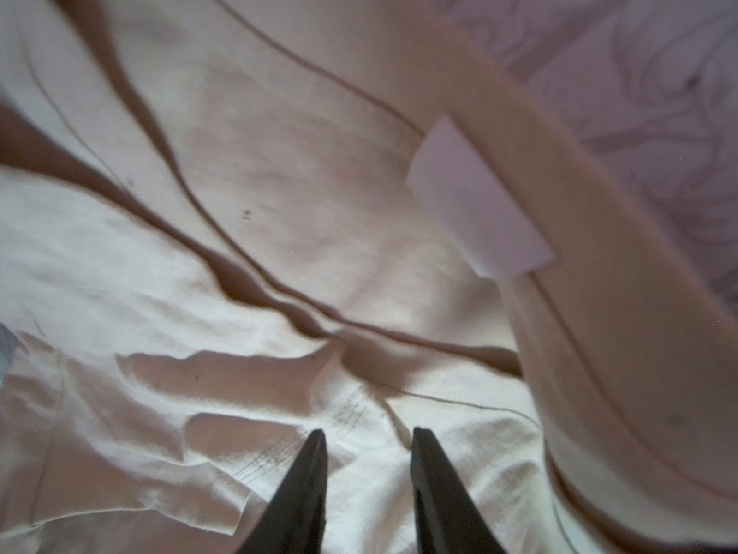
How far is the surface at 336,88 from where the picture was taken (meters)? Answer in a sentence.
In camera coordinates, the surface at 336,88 has a depth of 0.063 meters.
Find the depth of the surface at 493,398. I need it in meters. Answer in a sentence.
The distance between the camera and the surface at 493,398 comes out to 0.107 meters.
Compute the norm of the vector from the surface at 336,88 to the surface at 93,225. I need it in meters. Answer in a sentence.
The straight-line distance between the surface at 336,88 and the surface at 93,225 is 0.094 meters.
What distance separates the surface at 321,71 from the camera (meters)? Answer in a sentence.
The photo places the surface at 321,71 at a depth of 0.062 meters.
